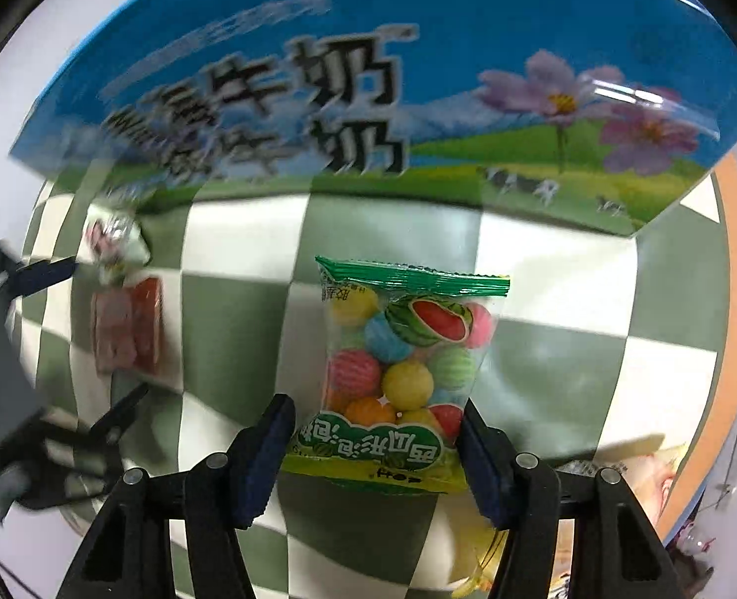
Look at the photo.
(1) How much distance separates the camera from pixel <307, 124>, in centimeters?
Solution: 10.2 centimeters
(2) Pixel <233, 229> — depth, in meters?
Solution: 0.145 meters
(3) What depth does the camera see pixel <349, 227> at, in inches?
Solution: 5.1 inches
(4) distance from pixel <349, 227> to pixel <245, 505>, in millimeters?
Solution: 111 millimeters
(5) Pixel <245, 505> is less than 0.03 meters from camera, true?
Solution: no
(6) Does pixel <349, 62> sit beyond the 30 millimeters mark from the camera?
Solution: yes
